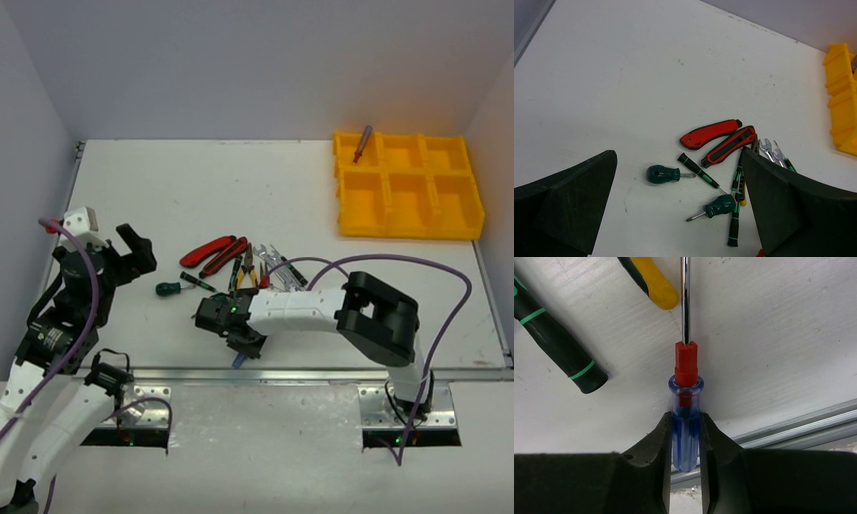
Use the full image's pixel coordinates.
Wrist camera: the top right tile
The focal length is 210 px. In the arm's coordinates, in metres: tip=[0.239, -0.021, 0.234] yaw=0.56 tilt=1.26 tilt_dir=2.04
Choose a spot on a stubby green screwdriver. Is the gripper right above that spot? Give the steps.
Stubby green screwdriver: pixel (663, 173)
Where the gripper would land: (645, 188)
Error right in the picture ≈ 0.027 m
Error up in the picture ≈ 0.024 m
Picture right, in the arm's axes = (cos(yaw), sin(yaw)) = (cos(0.56), sin(0.56)) = (0.847, 0.531)
Picture up, in the arm's axes = (-sin(yaw), cos(yaw)) = (-0.531, 0.847)
Move = error right × picture right + error up × picture up = 0.027 × (0.847, 0.531) + 0.024 × (-0.531, 0.847) = (0.010, 0.035) m
Target = tip + move = (0.239, -0.021) + (0.010, 0.035) = (0.249, 0.014) m
Distance to move = √(0.010² + 0.035²) = 0.036 m
Lined up (within 0.02 m)? 0.036 ≥ 0.02, so no
